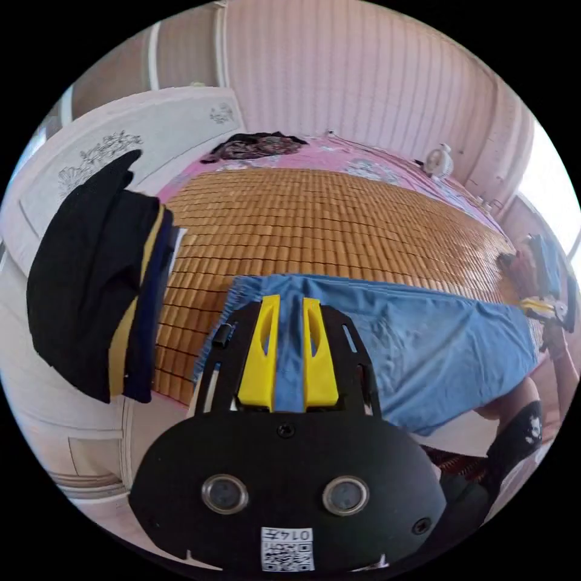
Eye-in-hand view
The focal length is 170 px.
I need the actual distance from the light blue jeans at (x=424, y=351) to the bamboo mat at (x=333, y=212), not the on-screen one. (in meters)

about 0.428 m

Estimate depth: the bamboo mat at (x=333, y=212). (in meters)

about 0.461 m

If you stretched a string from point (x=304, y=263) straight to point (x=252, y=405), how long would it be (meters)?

about 0.316 m

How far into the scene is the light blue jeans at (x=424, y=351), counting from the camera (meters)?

about 0.246 m

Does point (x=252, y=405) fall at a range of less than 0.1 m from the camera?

yes

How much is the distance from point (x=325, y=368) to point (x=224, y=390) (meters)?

about 0.045 m

